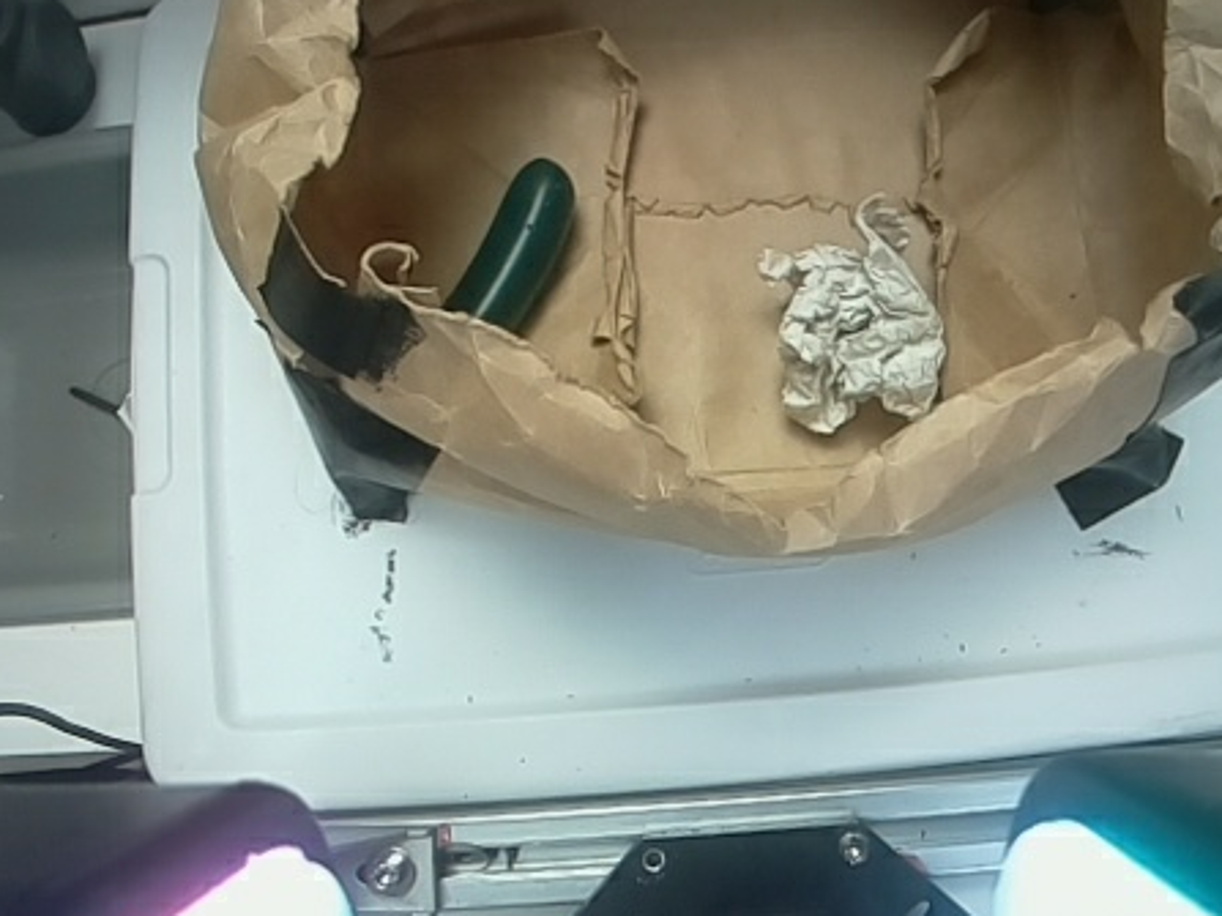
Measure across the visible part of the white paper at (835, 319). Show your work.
Real span ~ 4.5 cm
Endpoints: (780, 330), (931, 302)
Span in the image = sqrt((931 - 780)**2 + (330 - 302)**2) = 154 px
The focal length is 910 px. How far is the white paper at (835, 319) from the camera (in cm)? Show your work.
Distance = focal length * real span / span in the image = 910 * 4.5 / 154 = 26.6 cm
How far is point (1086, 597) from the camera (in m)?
0.29
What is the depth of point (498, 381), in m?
0.17
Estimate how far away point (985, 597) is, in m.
0.29
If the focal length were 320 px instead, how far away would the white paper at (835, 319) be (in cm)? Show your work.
Distance = focal length * real span / span in the image = 320 * 4.5 / 154 = 9.4 cm
